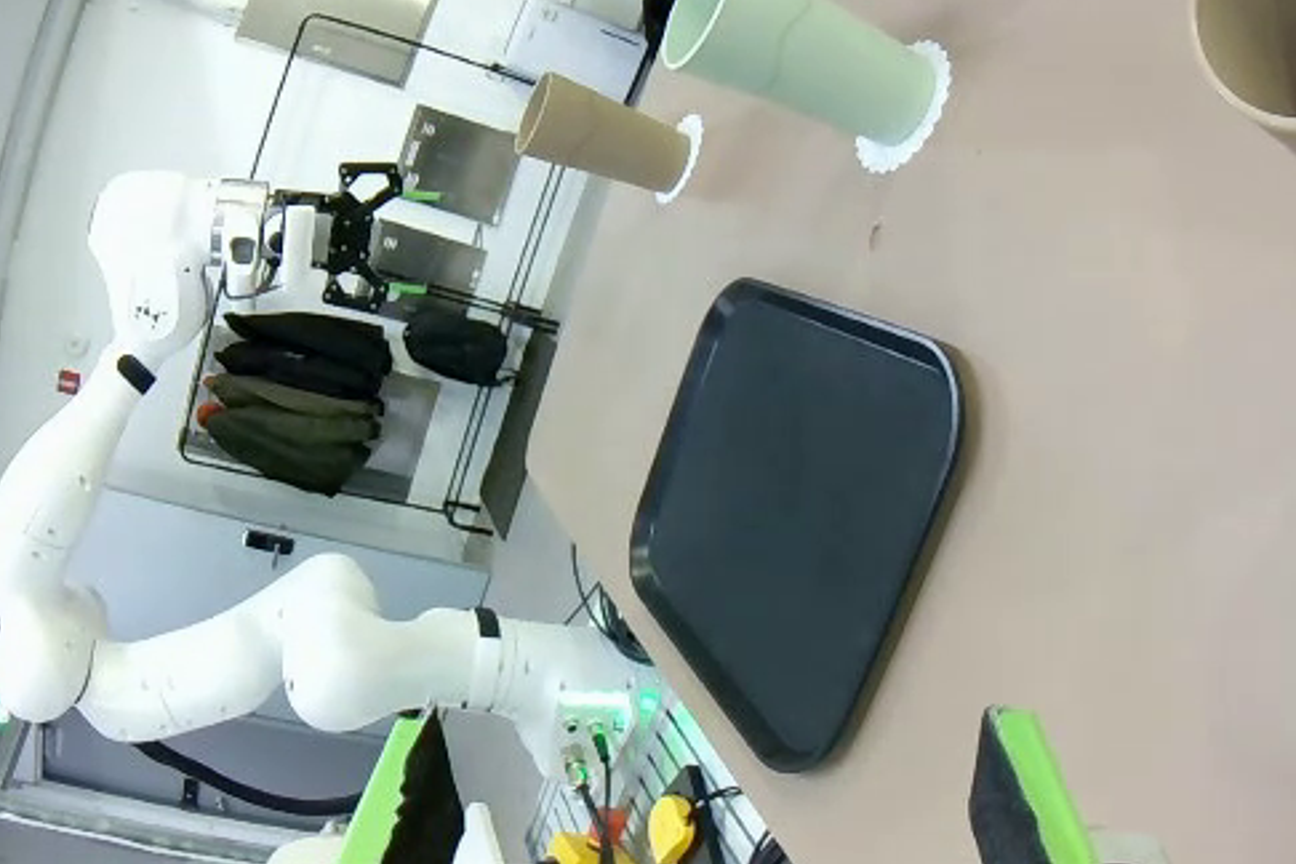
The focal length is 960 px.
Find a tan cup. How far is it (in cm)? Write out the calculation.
Position in the image: (572, 126)
Edge pixels: (594, 171), (617, 102)
Size in pixels = sqrt((617 - 594)**2 + (171 - 102)**2) = 73 px
Actual size ~ 7.1 cm
Distance = focal length * actual size / size in pixels = 960 * 7.1 / 73 = 93.4 cm
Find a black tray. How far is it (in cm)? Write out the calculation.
Position in the image: (804, 462)
Edge pixels: (718, 702), (857, 316)
Size in pixels = sqrt((857 - 718)**2 + (702 - 316)**2) = 410 px
Actual size ~ 26.5 cm
Distance = focal length * actual size / size in pixels = 960 * 26.5 / 410 = 62.0 cm
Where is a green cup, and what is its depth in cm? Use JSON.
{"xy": [750, 33], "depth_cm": 50.9}
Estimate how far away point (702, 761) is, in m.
0.927
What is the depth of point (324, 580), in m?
0.944
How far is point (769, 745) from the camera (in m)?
0.561
